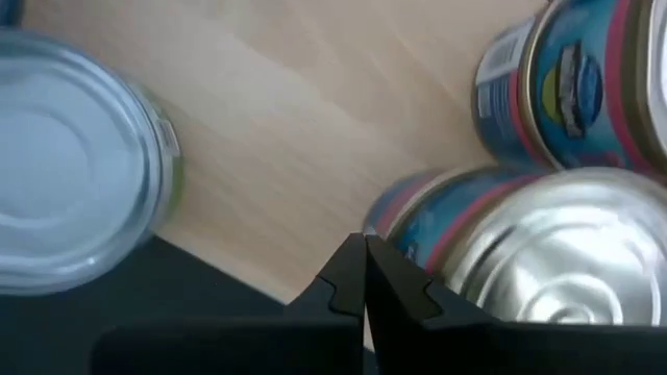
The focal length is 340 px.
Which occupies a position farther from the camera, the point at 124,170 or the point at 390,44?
the point at 390,44

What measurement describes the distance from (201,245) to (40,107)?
2.96 inches

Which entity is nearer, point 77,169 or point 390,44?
point 77,169

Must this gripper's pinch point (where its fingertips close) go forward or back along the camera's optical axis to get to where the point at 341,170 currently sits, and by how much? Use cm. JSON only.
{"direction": "forward", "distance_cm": 4.7}

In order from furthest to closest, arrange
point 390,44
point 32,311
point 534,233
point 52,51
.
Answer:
point 32,311
point 390,44
point 52,51
point 534,233

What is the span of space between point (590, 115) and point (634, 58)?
0.056 feet

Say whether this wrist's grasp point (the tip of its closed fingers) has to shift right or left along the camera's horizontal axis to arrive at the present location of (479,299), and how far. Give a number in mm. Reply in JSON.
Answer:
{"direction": "right", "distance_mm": 24}

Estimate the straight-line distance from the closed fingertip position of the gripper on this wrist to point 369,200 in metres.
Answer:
0.053

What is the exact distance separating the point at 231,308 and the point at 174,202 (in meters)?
0.065

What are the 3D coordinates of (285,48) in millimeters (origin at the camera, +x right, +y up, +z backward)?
(-22, 61, -147)

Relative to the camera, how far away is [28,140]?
0.355 feet

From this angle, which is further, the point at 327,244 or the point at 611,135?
the point at 327,244

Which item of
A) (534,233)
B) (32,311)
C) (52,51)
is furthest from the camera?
(32,311)

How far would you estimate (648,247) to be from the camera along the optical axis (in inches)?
3.30

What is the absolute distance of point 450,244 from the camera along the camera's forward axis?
0.088 metres

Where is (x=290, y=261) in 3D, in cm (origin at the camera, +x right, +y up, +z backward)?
(-2.1, -3.4, -15.7)

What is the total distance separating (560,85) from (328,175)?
0.094 metres

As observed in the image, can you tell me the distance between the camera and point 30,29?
0.129 metres

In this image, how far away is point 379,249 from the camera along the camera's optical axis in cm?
9.0

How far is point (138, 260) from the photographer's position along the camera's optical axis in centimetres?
16.7

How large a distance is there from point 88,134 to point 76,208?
2.5 cm

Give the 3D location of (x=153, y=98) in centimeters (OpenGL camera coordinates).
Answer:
(-7.6, 3.7, -13.9)

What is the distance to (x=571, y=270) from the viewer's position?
8.2cm

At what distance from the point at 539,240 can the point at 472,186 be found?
0.027 metres

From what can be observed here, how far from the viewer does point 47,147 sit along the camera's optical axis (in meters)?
0.109

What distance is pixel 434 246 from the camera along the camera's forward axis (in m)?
0.093

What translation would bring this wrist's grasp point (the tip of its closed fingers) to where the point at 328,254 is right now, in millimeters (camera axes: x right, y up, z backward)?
(-14, -13, -51)
